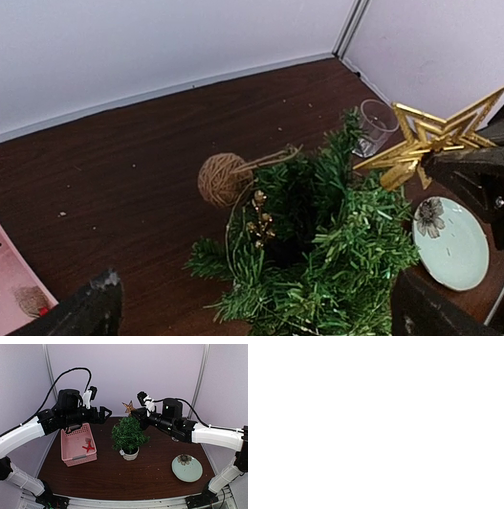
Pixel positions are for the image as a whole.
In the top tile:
how much to nudge the hand left or right for the twine ball at (222, 180)
Use mm. A rough figure will do. Leave out the unit. Positive means right.

-32

How close are the fingertips to the gold sprig at (262, 217), distance-wise in mm? A rough figure will do. Leave out the unit.

149

How far into the scene is the twine ball at (222, 180), counting from the camera in mm? A rough figure will do. Leave out the unit.

293

